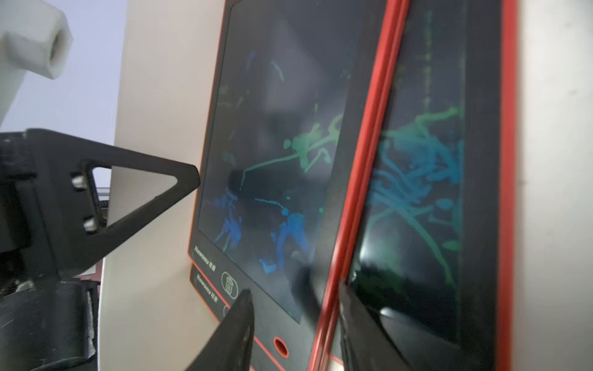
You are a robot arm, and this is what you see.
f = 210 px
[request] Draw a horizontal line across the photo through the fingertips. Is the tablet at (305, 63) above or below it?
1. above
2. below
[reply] 1
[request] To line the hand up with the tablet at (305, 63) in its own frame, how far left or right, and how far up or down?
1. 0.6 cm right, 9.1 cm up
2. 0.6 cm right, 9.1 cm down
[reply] 1
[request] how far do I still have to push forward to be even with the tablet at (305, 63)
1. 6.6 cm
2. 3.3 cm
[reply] 1
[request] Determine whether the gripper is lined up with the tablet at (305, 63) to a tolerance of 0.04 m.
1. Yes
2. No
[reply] 2
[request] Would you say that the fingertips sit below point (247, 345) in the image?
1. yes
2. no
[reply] 2
